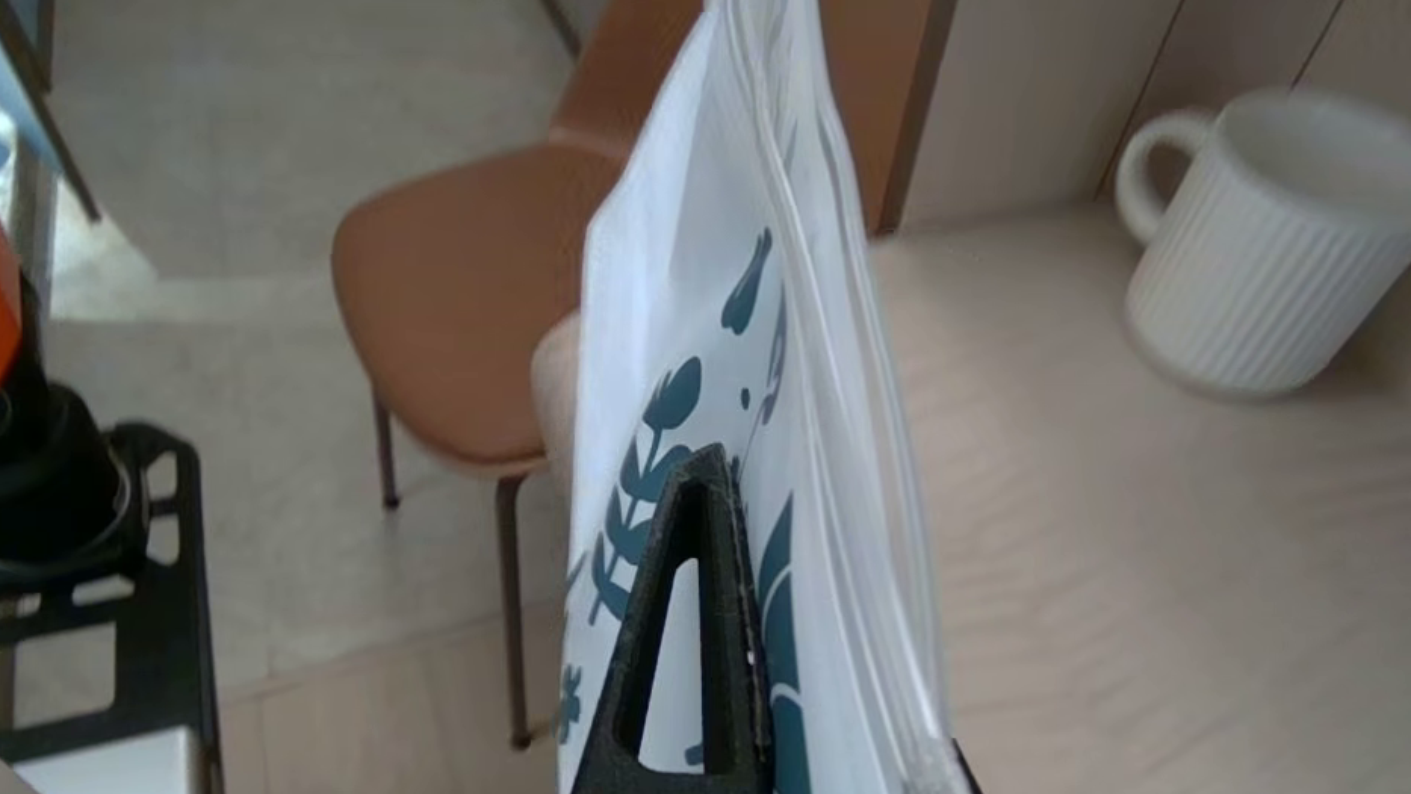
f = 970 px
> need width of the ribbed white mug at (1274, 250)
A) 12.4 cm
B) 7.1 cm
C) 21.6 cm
A)
